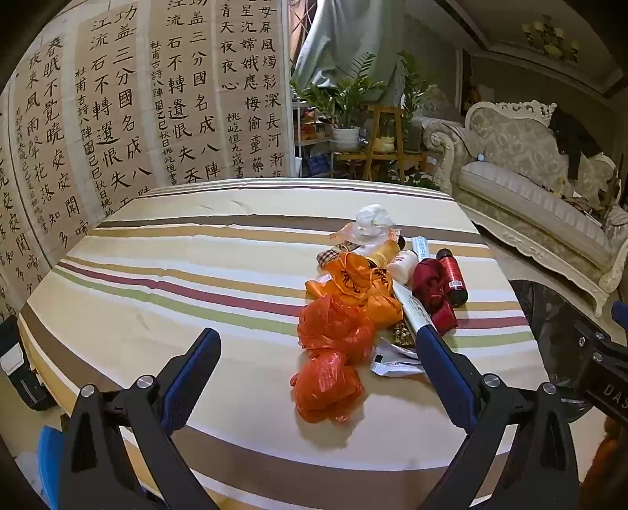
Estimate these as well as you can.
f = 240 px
What distance separates the surface at (152, 348) from the camera? Report lengths in inches.

6.5

Determine whether the surface at (410, 434) is positioned farther from the camera than the small white wrapper seen at (393, 363). Yes or no?

No.

Give the pixel coordinates of a white tube.

(412, 310)

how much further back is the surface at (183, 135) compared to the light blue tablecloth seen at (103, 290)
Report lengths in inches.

Light blue tablecloth not visible.

30 inches: is the surface at (284, 202) farther than that from the camera? Yes or no?

No.

Find a red bottle and give the pixel.

(453, 277)

